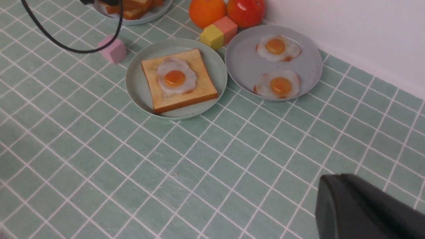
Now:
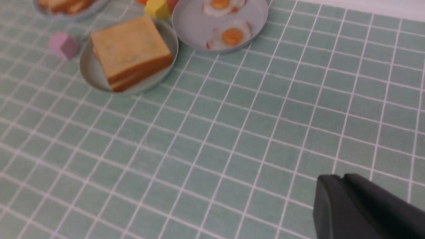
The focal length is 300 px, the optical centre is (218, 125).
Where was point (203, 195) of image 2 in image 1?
out of view
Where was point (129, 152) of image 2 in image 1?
[157, 179]
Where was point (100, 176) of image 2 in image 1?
[123, 195]
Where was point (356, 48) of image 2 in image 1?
[400, 133]
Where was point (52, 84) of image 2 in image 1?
[95, 85]
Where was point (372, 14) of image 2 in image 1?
[423, 102]
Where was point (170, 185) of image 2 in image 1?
[190, 226]
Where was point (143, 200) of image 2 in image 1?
[161, 234]
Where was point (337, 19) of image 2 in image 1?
[387, 96]
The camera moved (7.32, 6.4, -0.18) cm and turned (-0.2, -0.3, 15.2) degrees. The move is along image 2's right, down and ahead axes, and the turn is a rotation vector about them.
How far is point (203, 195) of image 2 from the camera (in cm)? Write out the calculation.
Match in image 1: out of view, so can't triangulate
Depth ≈ 43.7 cm
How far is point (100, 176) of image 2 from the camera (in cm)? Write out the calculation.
Match in image 1: (123, 195)
Lens distortion: small
With the camera's turn undone = (123, 195) rotated by (0.2, 0.3, -15.2) degrees = (146, 216)
Shift in x = 146 − 100 = 46 px
Pixels from centre = 146 − 218 = -72 px
Depth = (focal length × move right − pixels from centre × move ahead) ÷ shift = (300 × 7.32 − (-72) × (-0.18)) ÷ 46 = (2196 − 12.96) ÷ 46 = 2183.04 ÷ 46 = 47.5 cm
